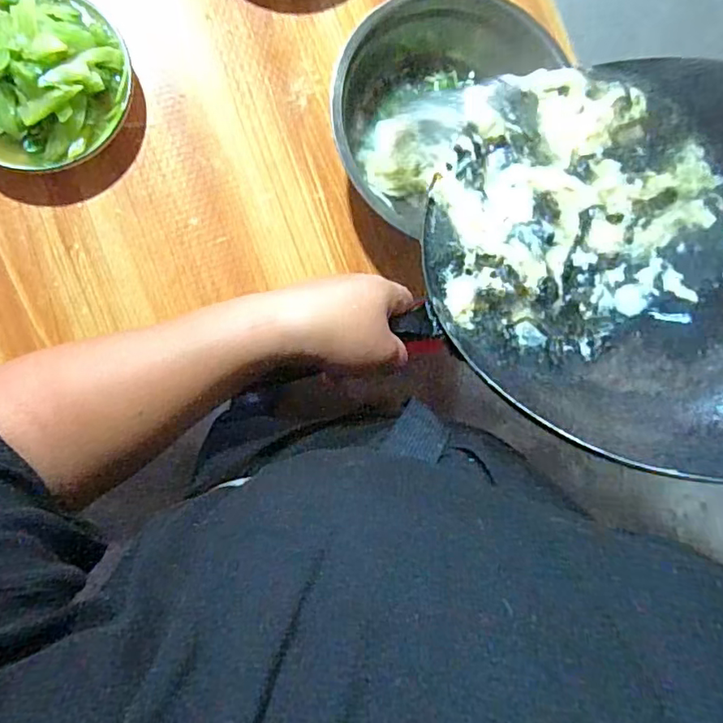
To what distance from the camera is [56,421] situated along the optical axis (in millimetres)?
262

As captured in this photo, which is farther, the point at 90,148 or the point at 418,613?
the point at 90,148

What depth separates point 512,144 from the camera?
0.454 meters

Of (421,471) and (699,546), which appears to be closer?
(421,471)

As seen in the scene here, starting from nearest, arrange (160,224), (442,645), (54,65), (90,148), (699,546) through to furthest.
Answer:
(442,645) < (54,65) < (90,148) < (160,224) < (699,546)

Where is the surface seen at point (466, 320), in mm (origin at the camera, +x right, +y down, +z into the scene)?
(81, -37, 450)

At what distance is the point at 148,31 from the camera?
0.494 metres

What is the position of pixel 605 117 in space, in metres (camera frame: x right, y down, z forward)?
(0.205, -0.211, 0.469)

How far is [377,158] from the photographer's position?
55.4 cm

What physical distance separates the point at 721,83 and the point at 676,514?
4.210 feet

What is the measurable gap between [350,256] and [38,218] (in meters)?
0.310

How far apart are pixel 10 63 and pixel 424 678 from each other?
544 millimetres

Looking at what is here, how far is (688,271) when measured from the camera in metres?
0.487

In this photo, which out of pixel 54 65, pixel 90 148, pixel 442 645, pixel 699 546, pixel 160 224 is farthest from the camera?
pixel 699 546

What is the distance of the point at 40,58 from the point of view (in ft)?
1.357

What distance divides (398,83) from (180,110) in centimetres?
23.1

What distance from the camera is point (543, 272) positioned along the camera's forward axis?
1.525 feet

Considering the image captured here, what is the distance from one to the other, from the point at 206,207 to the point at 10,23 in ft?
0.767

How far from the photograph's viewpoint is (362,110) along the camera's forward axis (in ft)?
1.803

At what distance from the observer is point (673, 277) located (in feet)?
1.593

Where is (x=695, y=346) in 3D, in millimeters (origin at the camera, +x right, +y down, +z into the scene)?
(262, -18, 475)

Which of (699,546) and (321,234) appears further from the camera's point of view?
(699,546)

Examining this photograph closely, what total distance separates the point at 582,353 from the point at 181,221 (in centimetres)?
38.1
